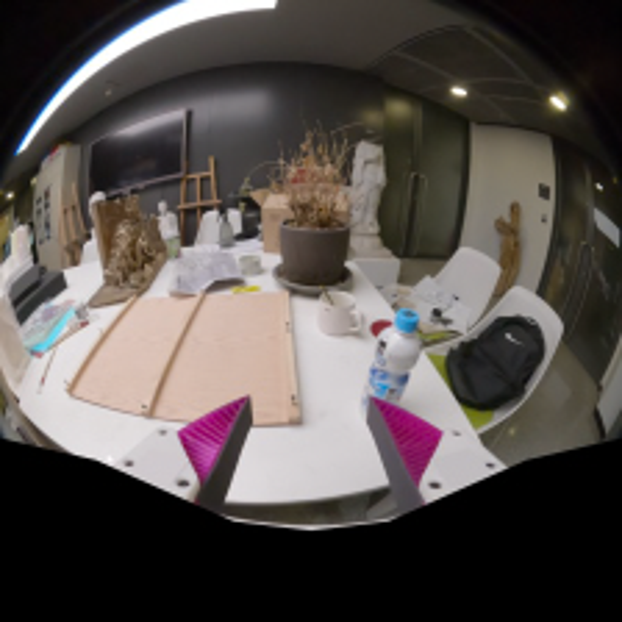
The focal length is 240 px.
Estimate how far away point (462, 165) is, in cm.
282.8
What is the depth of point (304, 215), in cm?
71.4
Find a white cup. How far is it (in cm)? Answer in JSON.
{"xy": [342, 315], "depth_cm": 55.3}
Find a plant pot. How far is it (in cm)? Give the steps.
Pixel: (309, 256)
Edge pixels: (281, 250), (344, 259)
Apparent size = √((344 - 281)² + (259 - 250)²) = 64 px
Real size ≈ 19.5 cm
Depth = focal length · real size / apparent size = 240 · 19.5 / 64 = 73.1 cm
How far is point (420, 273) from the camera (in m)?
3.105
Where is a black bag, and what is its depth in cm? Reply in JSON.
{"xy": [490, 370], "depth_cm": 70.0}
